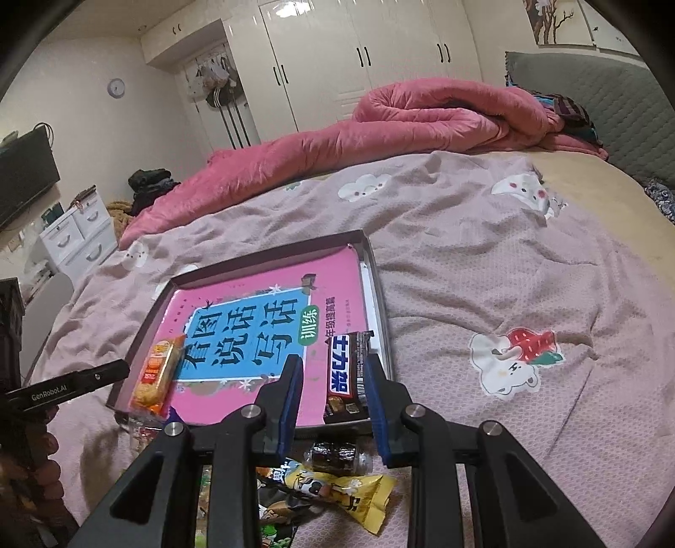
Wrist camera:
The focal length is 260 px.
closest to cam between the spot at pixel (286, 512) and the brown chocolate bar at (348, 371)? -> The spot at pixel (286, 512) is the nearer one.
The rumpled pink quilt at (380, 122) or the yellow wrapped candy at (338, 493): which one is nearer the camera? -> The yellow wrapped candy is closer.
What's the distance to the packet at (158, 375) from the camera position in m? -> That's 0.214m.
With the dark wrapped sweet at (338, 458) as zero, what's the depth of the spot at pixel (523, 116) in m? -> I'd say 0.417m.
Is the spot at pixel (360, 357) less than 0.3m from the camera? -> Yes
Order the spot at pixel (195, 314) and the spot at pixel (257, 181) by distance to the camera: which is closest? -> Looks like the spot at pixel (195, 314).
